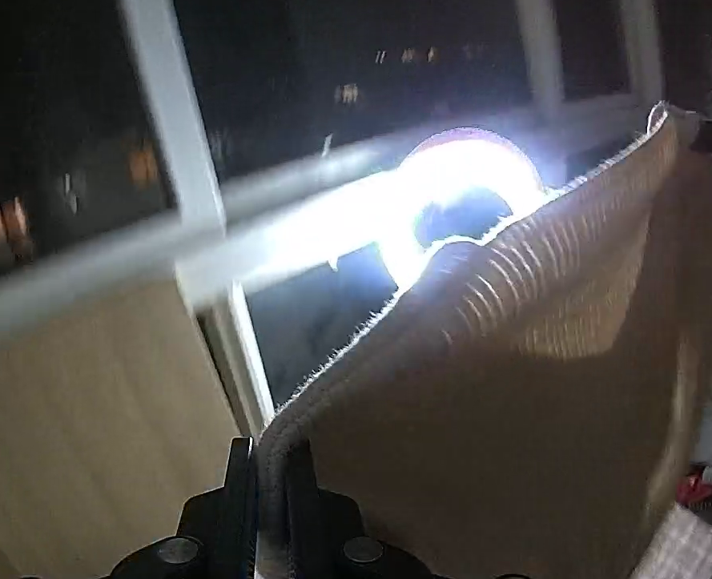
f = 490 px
If you measured straight from the beige knitted garment seen at <520, 373> to the spot at pixel <301, 130> with a ruler, what would you get? Reply in plain English.
Straight line: 624 mm.

How far is the spot at pixel <0, 26> from me, looking through this camera? Reply in plain English.
It's roughly 422 mm from the lens.

What's the distance from my viewpoint to the spot at pixel <47, 24>? Reply in plain English.
Estimated at 457 mm.

The beige knitted garment seen at <520, 373> is how far from the camera? Reply in plain English.
138 mm.

Find the distance between the spot at pixel <8, 126> and the spot at pixel <254, 208>. Reply in plain English.
~356 mm

